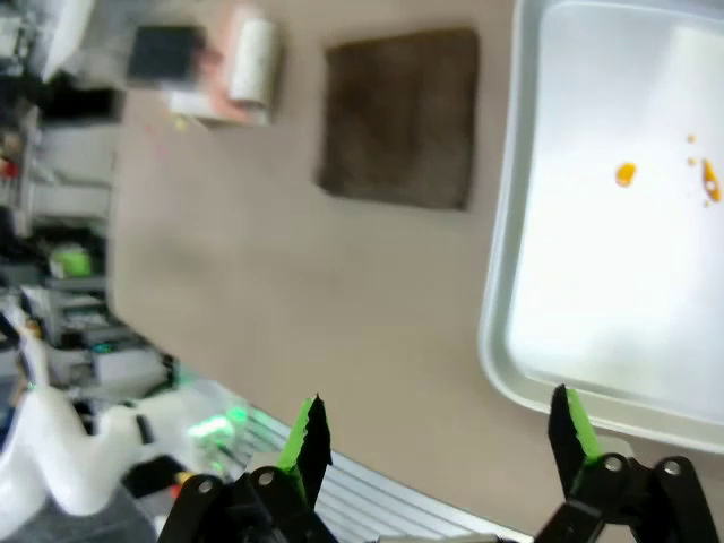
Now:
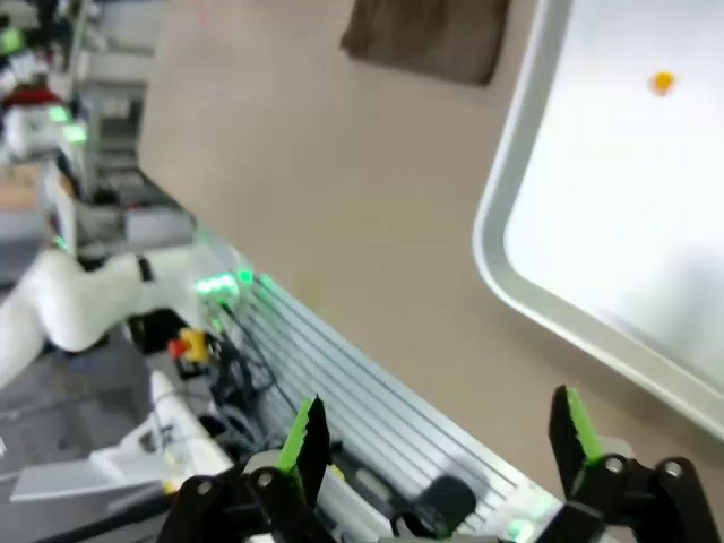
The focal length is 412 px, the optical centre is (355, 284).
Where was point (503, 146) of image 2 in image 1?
[495, 265]
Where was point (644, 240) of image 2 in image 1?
[633, 318]
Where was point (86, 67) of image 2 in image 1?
[34, 200]
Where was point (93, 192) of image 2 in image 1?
[60, 334]
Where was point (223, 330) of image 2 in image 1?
[224, 472]
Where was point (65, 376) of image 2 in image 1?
[52, 518]
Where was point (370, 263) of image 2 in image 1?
[379, 390]
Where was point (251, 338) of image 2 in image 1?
hidden
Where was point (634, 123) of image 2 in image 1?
[606, 216]
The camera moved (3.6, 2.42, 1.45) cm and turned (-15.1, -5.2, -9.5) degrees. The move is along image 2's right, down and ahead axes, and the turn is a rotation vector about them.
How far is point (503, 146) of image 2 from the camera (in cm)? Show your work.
Same point in image 1: (495, 265)
Lens distortion: too large to triangulate
Depth: about 25.7 cm
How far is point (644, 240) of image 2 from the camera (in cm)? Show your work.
Same point in image 1: (633, 318)
Lens distortion: too large to triangulate
Depth: about 22.2 cm
